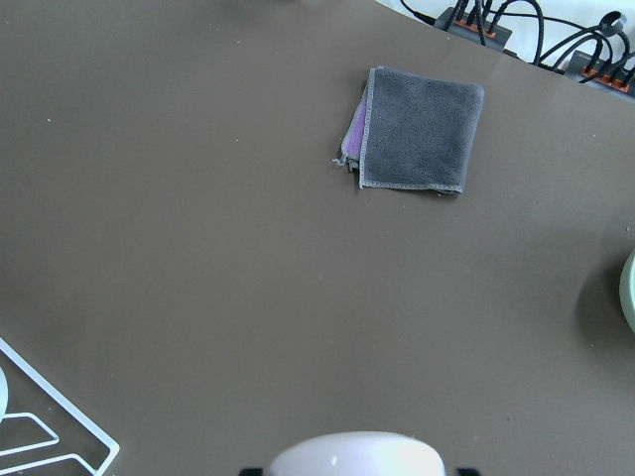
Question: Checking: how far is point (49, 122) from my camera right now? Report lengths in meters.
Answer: 0.536 meters

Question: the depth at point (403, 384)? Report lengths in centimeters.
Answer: 42.6 centimeters

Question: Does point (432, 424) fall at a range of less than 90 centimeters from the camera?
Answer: yep

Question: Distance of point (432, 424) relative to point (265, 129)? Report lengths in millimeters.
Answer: 343 millimeters

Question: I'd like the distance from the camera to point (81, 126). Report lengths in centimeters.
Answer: 53.0 centimeters

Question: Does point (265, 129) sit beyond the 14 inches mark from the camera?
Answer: yep

